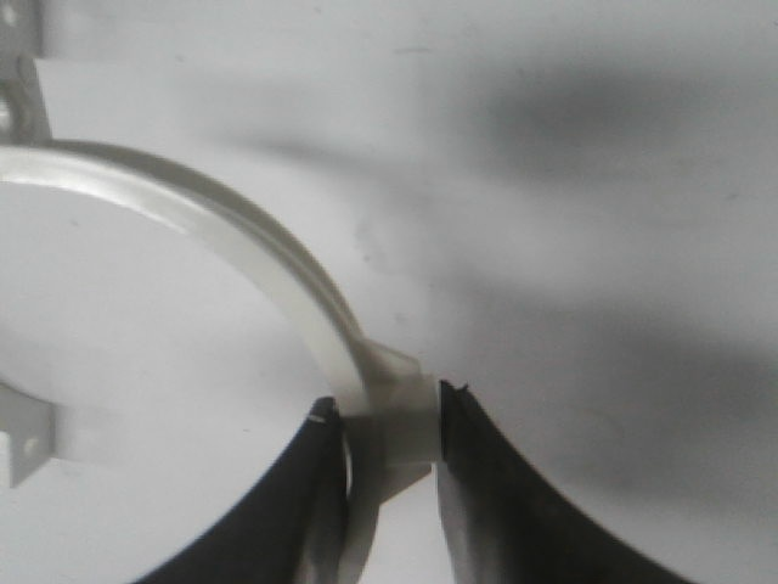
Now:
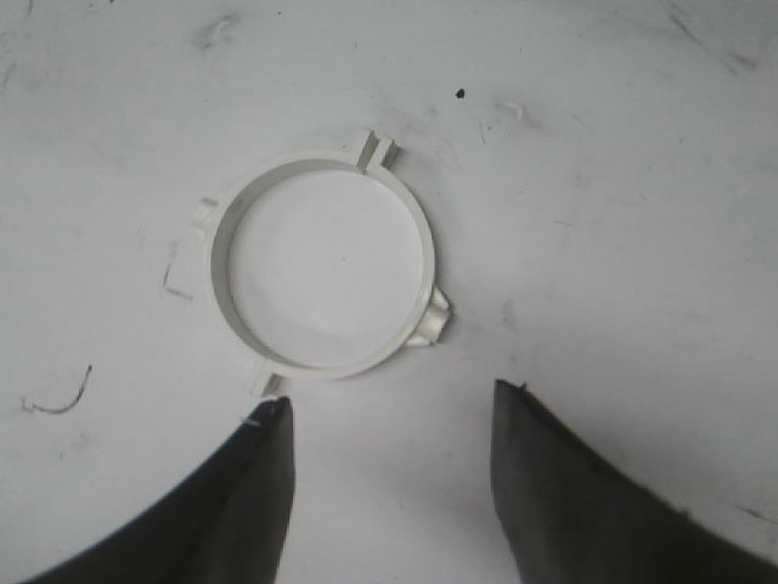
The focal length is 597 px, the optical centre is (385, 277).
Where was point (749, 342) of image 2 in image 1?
out of view
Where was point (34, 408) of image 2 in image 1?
out of view
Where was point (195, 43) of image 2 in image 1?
out of view
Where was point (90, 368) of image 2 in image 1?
out of view
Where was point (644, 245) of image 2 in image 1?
[576, 54]
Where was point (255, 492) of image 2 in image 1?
on the gripper
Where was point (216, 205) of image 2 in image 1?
out of view
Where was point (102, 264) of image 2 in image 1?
out of view
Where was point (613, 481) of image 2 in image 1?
on the gripper
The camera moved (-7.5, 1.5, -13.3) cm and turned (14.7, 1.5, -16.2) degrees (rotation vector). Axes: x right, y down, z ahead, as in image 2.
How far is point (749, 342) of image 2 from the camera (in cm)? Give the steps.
In image 1: out of view, so can't triangulate
Depth ~ 29.4 cm
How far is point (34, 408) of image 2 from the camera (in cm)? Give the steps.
In image 1: out of view, so can't triangulate
Depth ~ 34.1 cm
